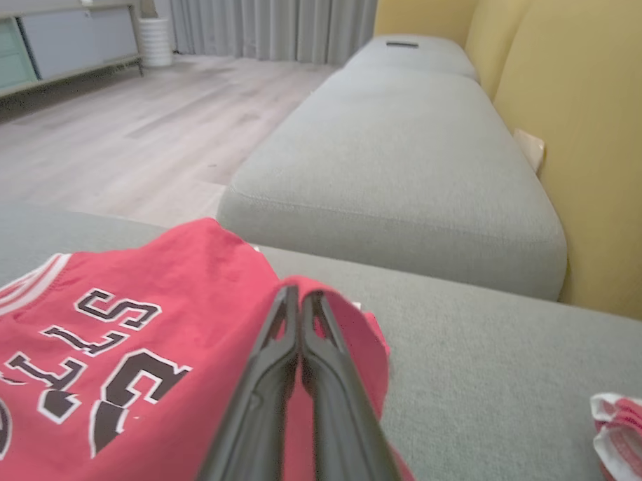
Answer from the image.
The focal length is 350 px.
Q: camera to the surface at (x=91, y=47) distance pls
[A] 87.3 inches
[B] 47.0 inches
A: [A]
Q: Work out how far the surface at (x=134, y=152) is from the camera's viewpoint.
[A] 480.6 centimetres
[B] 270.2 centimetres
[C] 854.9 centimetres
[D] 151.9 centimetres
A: [D]
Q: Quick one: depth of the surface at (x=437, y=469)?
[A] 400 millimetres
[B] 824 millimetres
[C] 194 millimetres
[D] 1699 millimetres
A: [C]
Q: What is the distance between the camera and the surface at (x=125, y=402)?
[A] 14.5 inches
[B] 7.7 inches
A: [B]
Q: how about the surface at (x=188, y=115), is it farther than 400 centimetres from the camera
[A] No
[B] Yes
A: [A]
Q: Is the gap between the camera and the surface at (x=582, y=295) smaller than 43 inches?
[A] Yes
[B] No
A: [A]
